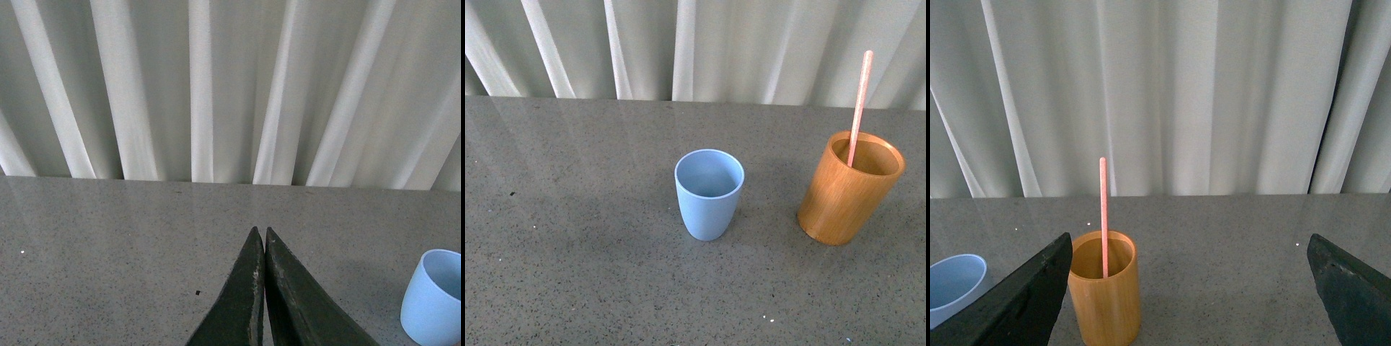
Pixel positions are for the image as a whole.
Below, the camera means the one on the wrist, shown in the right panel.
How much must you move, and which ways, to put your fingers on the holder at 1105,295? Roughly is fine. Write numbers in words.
Seven centimetres left, then eighteen centimetres down, then twelve centimetres forward.
